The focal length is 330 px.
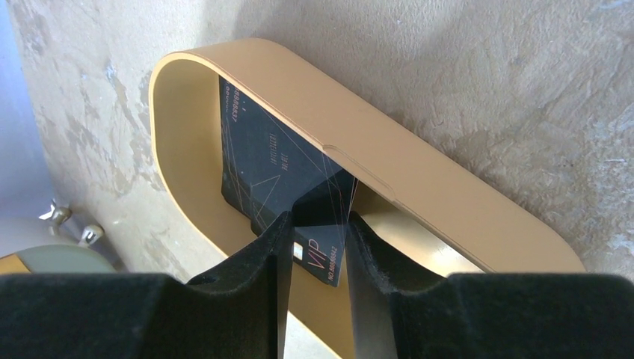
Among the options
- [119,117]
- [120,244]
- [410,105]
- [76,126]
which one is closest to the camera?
[410,105]

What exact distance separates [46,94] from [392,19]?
1.277 ft

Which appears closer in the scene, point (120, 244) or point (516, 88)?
point (516, 88)

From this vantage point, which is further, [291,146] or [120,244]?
[120,244]

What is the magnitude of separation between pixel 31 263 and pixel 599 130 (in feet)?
1.81

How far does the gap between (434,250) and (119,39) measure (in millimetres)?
229

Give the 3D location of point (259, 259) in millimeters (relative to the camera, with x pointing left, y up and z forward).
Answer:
(18, -20, 90)

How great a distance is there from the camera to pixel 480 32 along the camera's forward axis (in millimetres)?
97

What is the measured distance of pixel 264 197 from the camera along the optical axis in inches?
6.28

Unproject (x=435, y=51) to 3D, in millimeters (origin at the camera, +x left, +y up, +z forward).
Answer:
(-37, 44, 107)

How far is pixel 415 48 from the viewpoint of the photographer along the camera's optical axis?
10.9cm

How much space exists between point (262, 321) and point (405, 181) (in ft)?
0.18

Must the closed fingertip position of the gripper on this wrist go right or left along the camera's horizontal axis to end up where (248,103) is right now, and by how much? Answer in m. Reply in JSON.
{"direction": "left", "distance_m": 0.030}

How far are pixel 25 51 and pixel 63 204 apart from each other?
334 millimetres

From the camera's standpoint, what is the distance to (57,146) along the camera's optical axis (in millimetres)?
408

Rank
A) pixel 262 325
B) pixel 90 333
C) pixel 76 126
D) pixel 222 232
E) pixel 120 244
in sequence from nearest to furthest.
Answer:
pixel 90 333 < pixel 262 325 < pixel 222 232 < pixel 76 126 < pixel 120 244

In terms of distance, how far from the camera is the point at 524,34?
0.298ft

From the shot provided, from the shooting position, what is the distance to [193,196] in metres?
0.17

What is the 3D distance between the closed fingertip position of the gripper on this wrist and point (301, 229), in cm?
1.2

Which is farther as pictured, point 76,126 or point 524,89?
point 76,126

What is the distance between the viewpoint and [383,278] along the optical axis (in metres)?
0.07

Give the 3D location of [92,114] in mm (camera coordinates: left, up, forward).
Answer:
(210, 65, 292)

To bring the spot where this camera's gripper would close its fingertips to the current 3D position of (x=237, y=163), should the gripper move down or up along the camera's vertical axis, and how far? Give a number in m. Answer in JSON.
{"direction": "up", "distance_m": 0.026}

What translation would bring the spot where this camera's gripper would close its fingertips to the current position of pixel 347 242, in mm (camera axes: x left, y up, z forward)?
(-12, -9, -13)

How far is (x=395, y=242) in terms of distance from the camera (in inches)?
6.04

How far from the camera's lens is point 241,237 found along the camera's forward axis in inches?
6.95

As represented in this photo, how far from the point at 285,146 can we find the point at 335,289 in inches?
3.26
